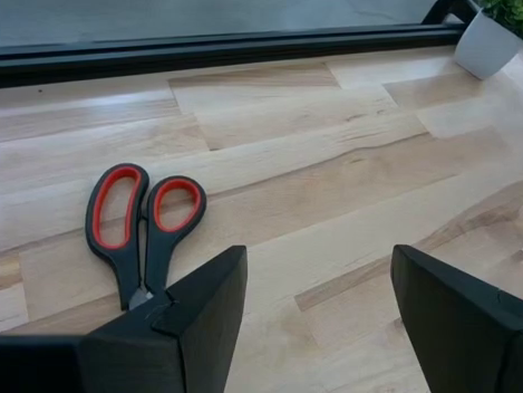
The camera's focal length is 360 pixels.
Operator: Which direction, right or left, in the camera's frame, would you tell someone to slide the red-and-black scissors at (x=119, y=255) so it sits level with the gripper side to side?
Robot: right
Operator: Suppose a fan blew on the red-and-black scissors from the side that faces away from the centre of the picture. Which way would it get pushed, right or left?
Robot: right
